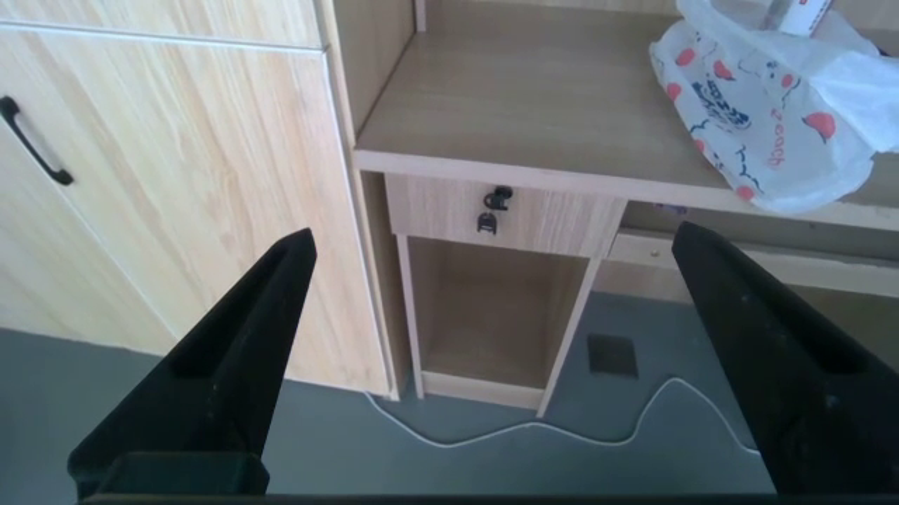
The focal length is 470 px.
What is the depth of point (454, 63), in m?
0.67
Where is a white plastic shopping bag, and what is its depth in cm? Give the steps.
Pixel: (784, 98)
Edges: (774, 32), (774, 211)
Apparent size = 211 - 32 = 179 px
Physical size ≈ 17.0 cm
Distance = focal length * physical size / apparent size = 470 * 17.0 / 179 = 44.6 cm
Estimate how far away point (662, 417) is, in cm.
106.6
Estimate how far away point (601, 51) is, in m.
0.71
